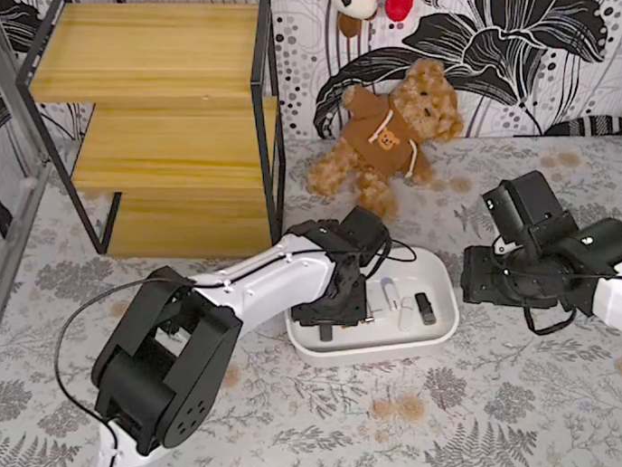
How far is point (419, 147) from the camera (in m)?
1.147
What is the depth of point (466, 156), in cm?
122.5
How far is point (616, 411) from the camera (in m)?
0.907
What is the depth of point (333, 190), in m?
1.103
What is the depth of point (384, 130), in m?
1.123
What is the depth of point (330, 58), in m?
1.144
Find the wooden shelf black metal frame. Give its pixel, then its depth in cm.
(182, 96), 81.2 cm
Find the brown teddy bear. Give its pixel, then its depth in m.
(383, 141), 1.125 m
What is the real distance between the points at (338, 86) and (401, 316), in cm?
43.5
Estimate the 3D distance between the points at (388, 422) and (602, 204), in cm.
55.3
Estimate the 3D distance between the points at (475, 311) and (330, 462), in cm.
31.7
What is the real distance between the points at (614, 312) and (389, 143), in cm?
61.5
